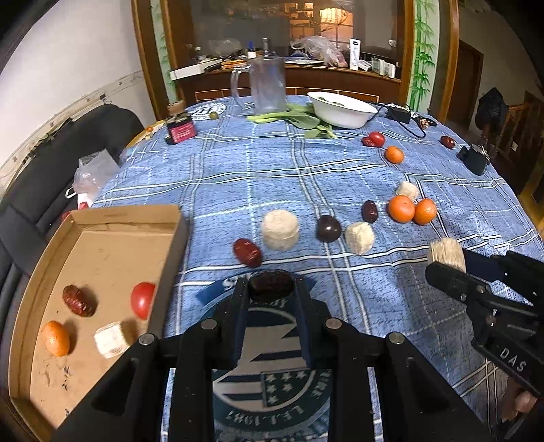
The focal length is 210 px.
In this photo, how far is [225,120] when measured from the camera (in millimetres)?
437

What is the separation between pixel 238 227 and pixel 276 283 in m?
0.115

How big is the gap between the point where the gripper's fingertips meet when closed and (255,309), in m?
0.043

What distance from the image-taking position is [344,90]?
757 mm

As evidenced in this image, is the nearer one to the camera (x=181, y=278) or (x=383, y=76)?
(x=181, y=278)

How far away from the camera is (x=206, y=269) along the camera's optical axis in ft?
0.605

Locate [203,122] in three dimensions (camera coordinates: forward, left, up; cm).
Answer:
(44.2, 16.6, 25.8)

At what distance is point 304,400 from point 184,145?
0.398 m

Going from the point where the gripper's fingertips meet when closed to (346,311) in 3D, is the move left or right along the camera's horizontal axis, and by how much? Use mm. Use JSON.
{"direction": "right", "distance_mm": 61}

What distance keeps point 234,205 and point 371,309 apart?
0.175 meters

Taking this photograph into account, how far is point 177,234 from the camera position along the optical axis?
0.178 meters

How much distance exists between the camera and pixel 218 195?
0.241 meters

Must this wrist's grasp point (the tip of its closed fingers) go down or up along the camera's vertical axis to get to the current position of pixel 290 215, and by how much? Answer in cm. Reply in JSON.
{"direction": "up", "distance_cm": 4.7}

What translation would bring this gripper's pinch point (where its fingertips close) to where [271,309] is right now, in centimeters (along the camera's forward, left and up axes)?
(2.9, 0.0, -3.0)

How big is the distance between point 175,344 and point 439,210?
31.2 cm

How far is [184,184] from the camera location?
0.274m

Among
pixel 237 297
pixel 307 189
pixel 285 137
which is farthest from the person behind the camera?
pixel 285 137

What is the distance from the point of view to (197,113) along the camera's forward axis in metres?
0.480

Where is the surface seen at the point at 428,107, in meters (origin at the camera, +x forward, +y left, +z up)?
(0.771, -0.885, 0.683)

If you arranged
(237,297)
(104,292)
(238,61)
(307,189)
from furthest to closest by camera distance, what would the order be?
(238,61)
(307,189)
(104,292)
(237,297)

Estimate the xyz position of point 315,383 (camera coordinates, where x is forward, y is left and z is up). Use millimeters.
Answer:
(118, -31, -111)

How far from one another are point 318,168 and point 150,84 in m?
1.374

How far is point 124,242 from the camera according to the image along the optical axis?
0.205m

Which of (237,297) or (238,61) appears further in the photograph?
(238,61)

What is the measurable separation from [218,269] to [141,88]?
5.496 feet

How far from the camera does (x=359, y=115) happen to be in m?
0.335

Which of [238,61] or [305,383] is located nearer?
[305,383]
